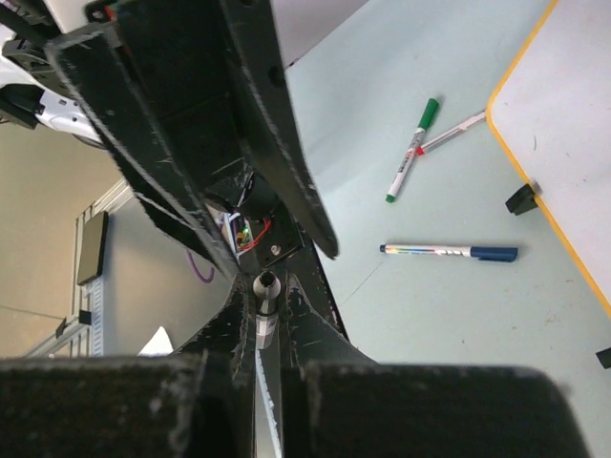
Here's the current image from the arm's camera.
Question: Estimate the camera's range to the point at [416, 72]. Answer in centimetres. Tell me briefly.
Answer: 56 centimetres, roughly.

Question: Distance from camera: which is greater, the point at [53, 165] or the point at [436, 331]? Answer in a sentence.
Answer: The point at [53, 165] is farther.

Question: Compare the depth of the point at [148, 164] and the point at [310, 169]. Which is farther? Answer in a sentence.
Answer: That's the point at [310, 169].

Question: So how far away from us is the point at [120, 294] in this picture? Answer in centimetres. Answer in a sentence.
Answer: It's 77 centimetres away.

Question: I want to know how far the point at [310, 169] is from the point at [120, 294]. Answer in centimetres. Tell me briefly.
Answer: Best guess: 45 centimetres.

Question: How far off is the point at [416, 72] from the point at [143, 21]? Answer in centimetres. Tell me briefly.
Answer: Approximately 48 centimetres.

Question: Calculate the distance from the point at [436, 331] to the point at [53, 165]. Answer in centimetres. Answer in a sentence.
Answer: It comes to 88 centimetres.

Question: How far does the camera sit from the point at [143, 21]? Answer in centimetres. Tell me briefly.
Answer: Estimated at 15 centimetres.

